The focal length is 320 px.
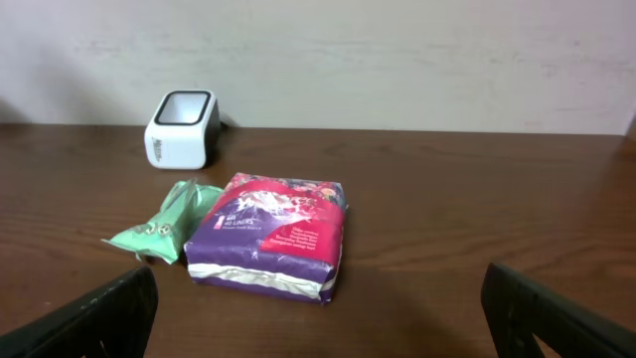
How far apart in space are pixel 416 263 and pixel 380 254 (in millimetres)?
37

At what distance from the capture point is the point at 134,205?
40.0 centimetres

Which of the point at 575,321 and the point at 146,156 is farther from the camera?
the point at 146,156

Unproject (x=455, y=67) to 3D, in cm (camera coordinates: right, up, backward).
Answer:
(23.5, 18.5, -53.6)

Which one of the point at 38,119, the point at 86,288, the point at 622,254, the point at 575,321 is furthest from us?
the point at 38,119

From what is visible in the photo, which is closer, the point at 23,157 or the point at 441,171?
the point at 441,171

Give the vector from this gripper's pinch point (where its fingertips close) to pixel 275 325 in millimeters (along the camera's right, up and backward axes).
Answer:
(-32, -86, -167)

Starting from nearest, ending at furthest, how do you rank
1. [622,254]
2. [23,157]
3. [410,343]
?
1. [410,343]
2. [622,254]
3. [23,157]

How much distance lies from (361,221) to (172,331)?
0.717 ft

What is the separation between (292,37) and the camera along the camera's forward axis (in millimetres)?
527

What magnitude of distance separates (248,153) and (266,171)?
0.216ft

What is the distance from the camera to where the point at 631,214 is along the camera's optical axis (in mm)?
388

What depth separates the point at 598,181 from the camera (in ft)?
1.471

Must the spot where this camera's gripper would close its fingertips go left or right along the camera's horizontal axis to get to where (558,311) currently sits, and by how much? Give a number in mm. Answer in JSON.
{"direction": "right", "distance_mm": 52}

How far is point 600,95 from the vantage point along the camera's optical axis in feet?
1.797

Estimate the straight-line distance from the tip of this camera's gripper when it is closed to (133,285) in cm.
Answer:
4.9

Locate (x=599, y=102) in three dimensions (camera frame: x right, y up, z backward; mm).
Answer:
(494, 130, -554)

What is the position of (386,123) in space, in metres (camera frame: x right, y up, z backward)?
(0.131, 0.099, -0.594)

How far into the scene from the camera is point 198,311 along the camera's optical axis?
0.273 metres

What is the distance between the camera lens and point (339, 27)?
1.690 ft

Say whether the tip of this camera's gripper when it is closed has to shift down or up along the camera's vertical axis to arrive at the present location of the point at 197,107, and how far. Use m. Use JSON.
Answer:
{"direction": "up", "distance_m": 0.140}

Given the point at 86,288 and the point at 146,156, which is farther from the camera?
the point at 146,156

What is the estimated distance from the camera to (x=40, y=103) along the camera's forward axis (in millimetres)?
611

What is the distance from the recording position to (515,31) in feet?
1.652

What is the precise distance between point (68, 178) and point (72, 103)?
23.4 centimetres

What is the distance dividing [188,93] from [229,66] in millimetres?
94

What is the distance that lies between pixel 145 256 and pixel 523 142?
1.954 ft
